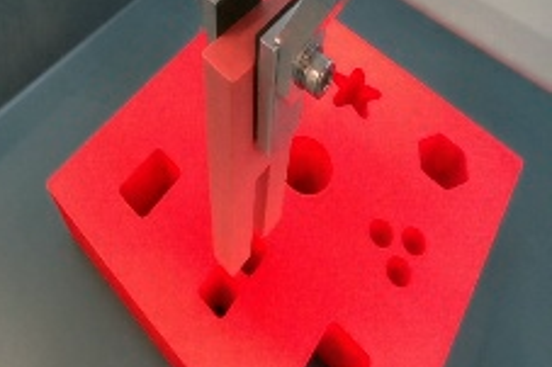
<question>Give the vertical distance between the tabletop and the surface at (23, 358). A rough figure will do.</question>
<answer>0 mm</answer>
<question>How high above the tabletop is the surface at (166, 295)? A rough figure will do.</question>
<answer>48 mm</answer>
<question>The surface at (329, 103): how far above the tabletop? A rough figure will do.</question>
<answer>49 mm</answer>
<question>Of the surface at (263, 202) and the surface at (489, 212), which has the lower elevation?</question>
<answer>the surface at (489, 212)</answer>
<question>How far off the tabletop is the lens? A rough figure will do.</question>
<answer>249 mm</answer>
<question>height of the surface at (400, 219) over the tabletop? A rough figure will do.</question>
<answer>49 mm</answer>
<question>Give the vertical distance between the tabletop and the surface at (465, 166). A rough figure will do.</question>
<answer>48 mm</answer>
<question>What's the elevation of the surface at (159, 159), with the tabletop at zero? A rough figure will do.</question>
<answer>42 mm</answer>
